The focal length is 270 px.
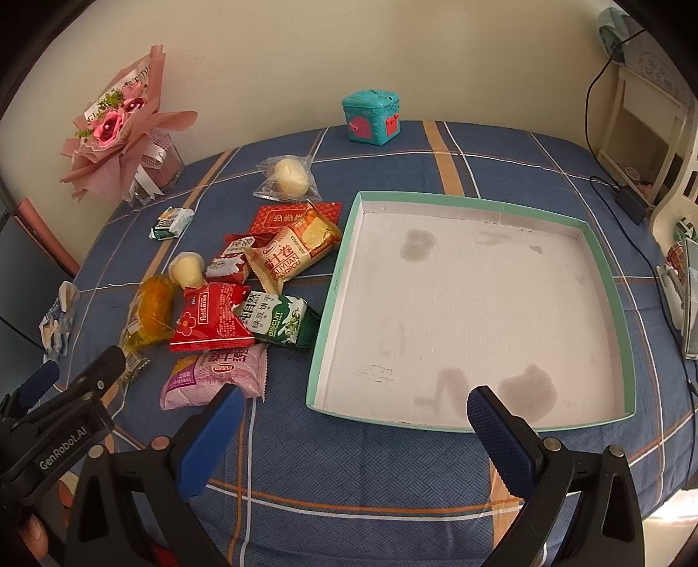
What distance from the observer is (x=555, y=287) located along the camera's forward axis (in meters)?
0.221

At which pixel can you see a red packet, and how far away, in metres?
[210, 317], 0.197 metres

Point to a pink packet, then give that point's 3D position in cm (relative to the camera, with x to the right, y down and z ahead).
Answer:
(215, 374), at (-10.8, 5.3, 18.7)

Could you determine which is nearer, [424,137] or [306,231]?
[306,231]

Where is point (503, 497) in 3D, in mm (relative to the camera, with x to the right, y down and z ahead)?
(114, 145, 142)

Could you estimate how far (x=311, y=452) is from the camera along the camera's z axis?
183 millimetres

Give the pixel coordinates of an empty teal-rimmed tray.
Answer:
(605, 272)

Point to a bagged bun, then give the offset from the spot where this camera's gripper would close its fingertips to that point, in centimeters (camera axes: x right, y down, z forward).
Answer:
[286,175], offset (-8.5, -20.1, 17.0)

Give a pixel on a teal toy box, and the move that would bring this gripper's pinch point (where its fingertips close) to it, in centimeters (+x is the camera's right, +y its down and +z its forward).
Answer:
[371, 116], offset (2.6, -33.3, 21.1)

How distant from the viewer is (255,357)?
213 millimetres

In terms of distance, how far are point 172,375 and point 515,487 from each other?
246mm

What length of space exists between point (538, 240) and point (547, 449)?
10.94 inches

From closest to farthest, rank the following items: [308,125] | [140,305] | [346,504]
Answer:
[346,504] → [140,305] → [308,125]

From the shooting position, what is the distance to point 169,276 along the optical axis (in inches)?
10.43

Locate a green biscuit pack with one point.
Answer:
[279,320]

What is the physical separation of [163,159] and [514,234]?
59.2cm

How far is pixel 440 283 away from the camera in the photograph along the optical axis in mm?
242

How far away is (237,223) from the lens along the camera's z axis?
1.092ft

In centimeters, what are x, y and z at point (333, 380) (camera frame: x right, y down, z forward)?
(-1.6, 5.9, 21.2)

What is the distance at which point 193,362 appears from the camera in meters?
0.196

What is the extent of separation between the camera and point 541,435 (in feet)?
0.525

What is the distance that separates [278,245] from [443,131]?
38.5 centimetres

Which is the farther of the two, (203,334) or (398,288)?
(398,288)
